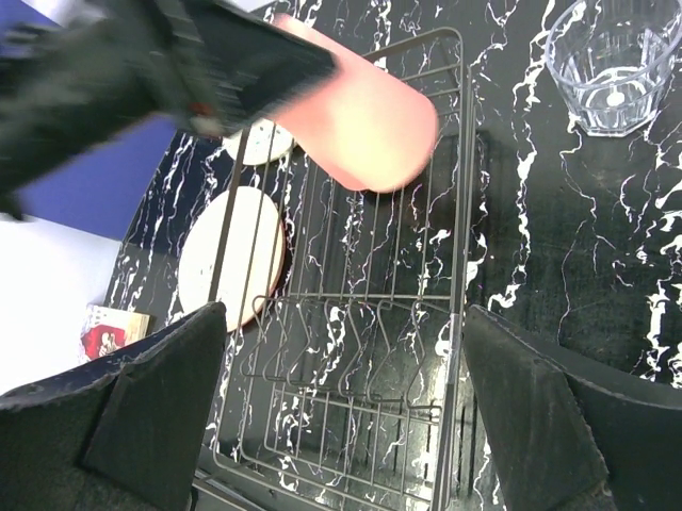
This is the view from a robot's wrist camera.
I want the depth gap: how far behind pixel (x=476, y=329) is pixel (x=216, y=51) (cm)? Number only.

7.5

I want the depth gap: how far behind pixel (x=71, y=79) is pixel (x=88, y=217) (cm)? Number only.

53.1

I want the depth gap: how far behind pixel (x=156, y=405) is pixel (x=382, y=348) (cm)? Number only.

32.7

Guess how far pixel (x=417, y=480) is from the lens. Use cm. Number only.

37.1

how far apart pixel (x=71, y=79) and pixel (x=156, y=405)
Use cm. Number only.

17.7

